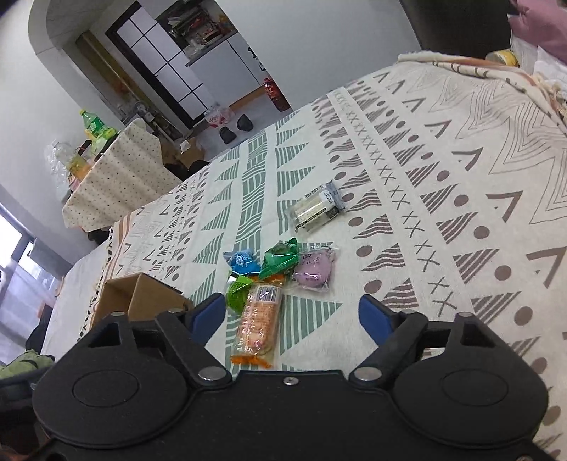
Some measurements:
the point at (353, 284) depth value	0.26 m
camera-to-point at (149, 101) distance	2.82 m
shallower of the point at (192, 277) and the point at (349, 195)	The point at (349, 195)
